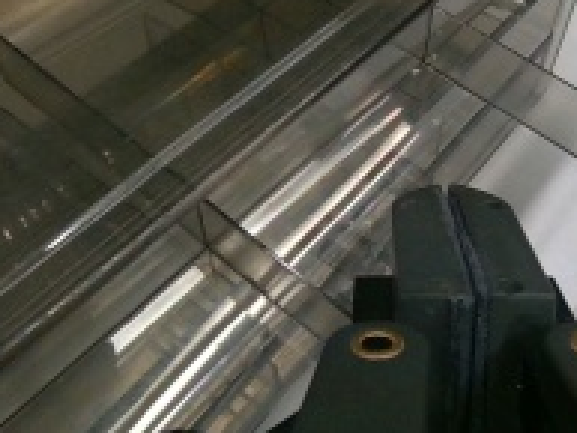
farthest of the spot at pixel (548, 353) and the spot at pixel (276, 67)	the spot at pixel (276, 67)
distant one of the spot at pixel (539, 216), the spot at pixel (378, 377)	the spot at pixel (539, 216)
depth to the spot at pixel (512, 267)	8.5 cm
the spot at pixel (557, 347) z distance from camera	6.9 cm
